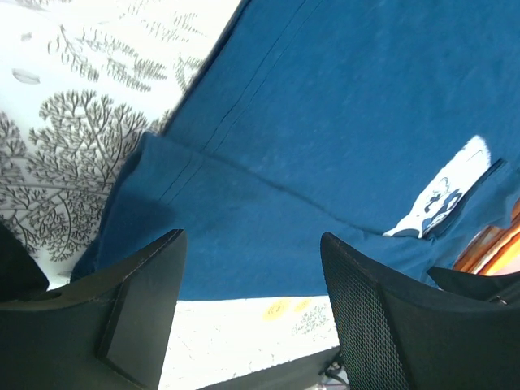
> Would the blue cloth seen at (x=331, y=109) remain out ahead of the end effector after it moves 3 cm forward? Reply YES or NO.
YES
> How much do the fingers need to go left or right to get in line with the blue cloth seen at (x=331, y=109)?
Right: 44 mm
